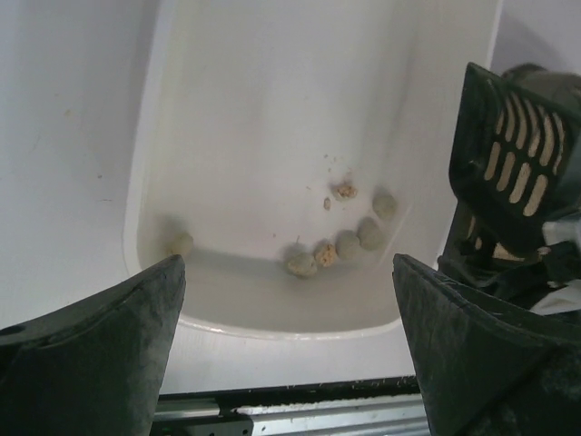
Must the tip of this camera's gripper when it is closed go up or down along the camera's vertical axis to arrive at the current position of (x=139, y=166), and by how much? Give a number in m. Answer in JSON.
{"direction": "up", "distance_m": 0.054}

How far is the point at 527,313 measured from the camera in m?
0.084

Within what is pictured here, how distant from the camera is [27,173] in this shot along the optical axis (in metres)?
0.288

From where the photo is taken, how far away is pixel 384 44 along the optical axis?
0.422 m

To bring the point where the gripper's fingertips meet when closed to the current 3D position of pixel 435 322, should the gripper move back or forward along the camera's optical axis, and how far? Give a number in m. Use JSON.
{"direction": "back", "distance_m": 0.044}

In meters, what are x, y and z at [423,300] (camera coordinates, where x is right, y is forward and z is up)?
(0.042, 0.115, -0.027)

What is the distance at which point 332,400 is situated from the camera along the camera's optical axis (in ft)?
1.559

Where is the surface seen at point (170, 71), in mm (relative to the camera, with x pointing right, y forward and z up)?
(-113, 322, 135)

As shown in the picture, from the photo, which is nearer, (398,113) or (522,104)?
(522,104)

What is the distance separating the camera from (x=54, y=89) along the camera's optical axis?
0.944 ft

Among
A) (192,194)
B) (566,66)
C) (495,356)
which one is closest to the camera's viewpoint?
(495,356)

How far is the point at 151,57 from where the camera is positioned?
0.236 m

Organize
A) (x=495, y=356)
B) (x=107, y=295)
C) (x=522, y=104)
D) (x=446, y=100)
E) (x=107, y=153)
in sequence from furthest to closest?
(x=446, y=100) → (x=107, y=153) → (x=522, y=104) → (x=107, y=295) → (x=495, y=356)

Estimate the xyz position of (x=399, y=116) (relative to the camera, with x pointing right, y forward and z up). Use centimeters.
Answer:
(13.5, 44.7, 12.9)

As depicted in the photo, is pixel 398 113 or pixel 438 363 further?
pixel 398 113

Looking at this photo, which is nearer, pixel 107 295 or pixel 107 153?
pixel 107 295

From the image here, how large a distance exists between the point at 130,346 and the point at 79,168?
26.0cm

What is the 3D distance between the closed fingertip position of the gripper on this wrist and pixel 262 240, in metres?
0.243

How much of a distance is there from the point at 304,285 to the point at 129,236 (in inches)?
8.64

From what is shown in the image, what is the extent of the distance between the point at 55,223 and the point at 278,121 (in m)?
0.231

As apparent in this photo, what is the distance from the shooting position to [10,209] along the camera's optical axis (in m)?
0.287

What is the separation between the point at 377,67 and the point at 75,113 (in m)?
0.326

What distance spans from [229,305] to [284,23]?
290 mm

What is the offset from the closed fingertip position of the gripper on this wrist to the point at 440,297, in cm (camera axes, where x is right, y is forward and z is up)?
(4.4, -4.9, -0.4)

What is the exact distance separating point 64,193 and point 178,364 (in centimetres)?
20.3

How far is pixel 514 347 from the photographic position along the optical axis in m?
0.067

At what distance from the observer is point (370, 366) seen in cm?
49.7
